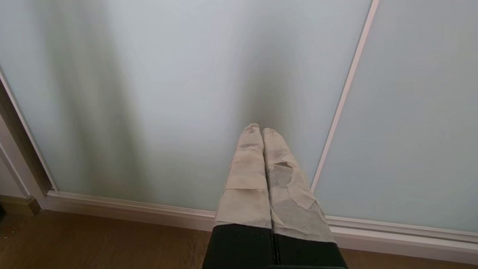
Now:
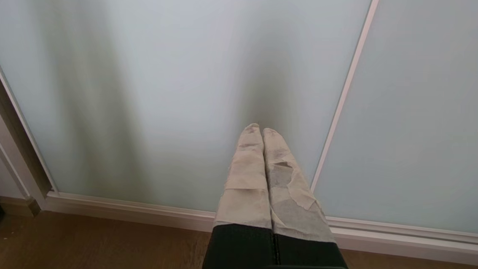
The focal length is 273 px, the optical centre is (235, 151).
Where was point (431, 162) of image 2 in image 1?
[433, 162]
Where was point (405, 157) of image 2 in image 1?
[406, 157]
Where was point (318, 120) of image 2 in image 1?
[319, 120]
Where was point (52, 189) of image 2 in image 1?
[52, 188]
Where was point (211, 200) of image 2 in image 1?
[212, 200]
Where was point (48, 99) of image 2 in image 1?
[48, 98]
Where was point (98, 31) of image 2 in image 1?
[97, 30]
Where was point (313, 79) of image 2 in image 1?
[314, 78]
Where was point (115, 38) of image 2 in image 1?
[115, 37]
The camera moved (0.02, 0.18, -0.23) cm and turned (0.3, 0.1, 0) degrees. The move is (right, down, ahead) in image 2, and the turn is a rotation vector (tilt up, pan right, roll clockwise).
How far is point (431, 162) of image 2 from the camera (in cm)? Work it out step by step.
Same point in image 1: (433, 162)
Lens distortion: small
Without the rotation = (433, 162) rotated by (-0.3, -0.1, 0) degrees = (432, 163)
Parallax in x = 432 - 431 = 1 px, too small to triangulate
Depth: about 70.9 cm
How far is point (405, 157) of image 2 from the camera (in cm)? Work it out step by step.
Same point in image 1: (406, 157)
Lens distortion: small
Without the rotation = (406, 157) rotated by (-0.3, -0.1, 0) degrees = (405, 158)
Parallax in y = 158 - 157 = 1 px, too small to triangulate
Depth: about 70.4 cm
